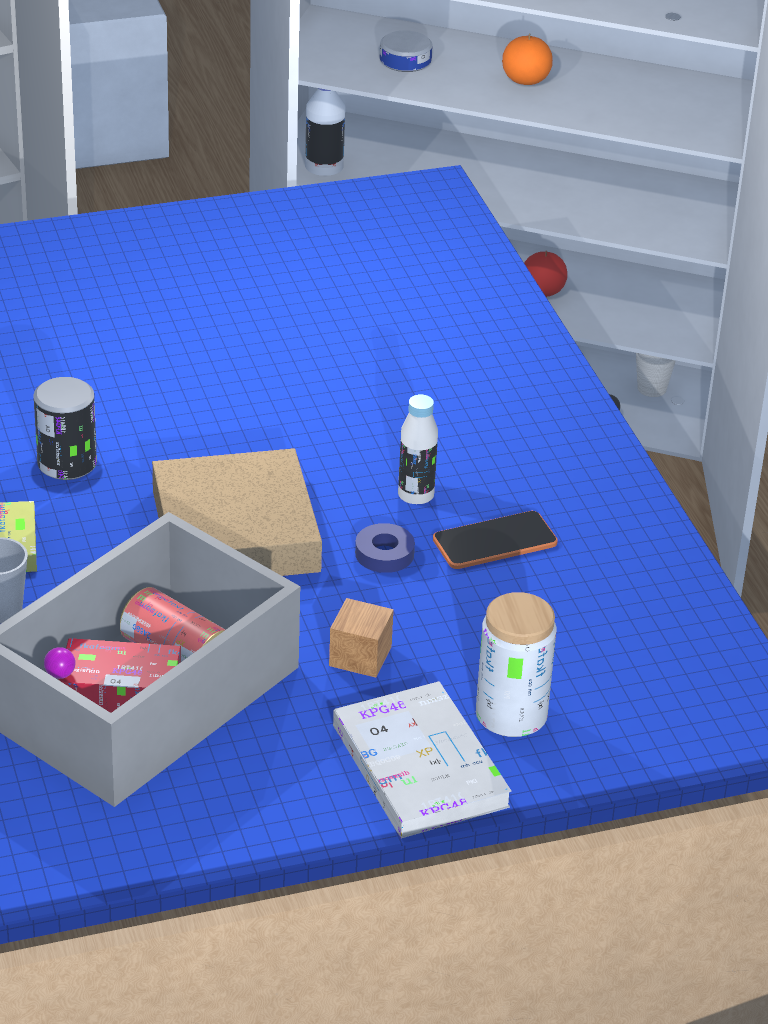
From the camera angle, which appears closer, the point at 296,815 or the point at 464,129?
the point at 296,815

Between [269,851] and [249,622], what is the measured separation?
25.9cm

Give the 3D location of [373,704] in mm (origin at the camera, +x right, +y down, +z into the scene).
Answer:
(-12, 213, 2818)

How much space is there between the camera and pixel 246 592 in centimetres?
287.5

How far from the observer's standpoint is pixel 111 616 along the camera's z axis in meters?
2.898

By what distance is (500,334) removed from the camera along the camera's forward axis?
344.7cm

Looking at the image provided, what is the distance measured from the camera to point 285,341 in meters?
3.414

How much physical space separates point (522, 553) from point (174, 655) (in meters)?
0.492

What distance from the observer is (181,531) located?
2902mm

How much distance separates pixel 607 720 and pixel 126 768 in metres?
0.546

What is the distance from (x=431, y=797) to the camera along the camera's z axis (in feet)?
8.879

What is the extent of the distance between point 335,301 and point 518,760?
92.5 centimetres

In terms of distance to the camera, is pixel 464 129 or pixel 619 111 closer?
pixel 619 111

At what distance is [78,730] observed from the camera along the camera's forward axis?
2686mm

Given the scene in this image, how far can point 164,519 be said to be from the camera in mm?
2910

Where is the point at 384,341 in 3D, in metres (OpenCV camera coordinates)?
(0.001, -0.229, 3.423)

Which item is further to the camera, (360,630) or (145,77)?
(145,77)
